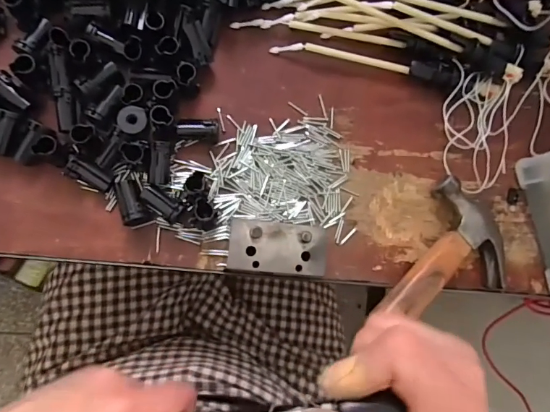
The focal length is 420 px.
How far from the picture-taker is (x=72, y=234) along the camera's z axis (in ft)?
1.125

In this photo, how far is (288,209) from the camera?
37.3 cm

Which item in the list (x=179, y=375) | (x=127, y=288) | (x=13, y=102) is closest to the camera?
(x=13, y=102)

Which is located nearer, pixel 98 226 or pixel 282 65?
pixel 98 226

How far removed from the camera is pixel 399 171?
399mm

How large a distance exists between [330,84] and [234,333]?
0.290m

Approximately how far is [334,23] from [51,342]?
43.0 cm

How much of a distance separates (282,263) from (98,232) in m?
0.156

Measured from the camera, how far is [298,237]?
0.333 metres

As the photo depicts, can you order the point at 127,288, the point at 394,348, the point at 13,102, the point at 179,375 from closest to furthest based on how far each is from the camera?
the point at 394,348 < the point at 13,102 < the point at 179,375 < the point at 127,288

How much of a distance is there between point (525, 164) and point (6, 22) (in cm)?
48.6

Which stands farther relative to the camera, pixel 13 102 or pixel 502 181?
pixel 502 181

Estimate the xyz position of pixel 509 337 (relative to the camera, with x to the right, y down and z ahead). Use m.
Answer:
(0.326, 0.182, 0.579)

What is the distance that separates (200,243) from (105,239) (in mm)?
79

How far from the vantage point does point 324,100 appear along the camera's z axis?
15.44 inches

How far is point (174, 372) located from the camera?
1.266 feet

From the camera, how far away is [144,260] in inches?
13.76

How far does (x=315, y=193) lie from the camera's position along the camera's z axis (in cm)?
38.0

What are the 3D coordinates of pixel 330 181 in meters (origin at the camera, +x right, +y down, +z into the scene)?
(0.051, -0.022, 0.384)

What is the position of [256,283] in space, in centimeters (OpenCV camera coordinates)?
(-2.2, 9.2, 49.1)

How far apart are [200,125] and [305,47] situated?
12.4cm

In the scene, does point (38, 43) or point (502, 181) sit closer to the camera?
point (38, 43)

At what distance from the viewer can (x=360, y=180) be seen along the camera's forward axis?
391 mm
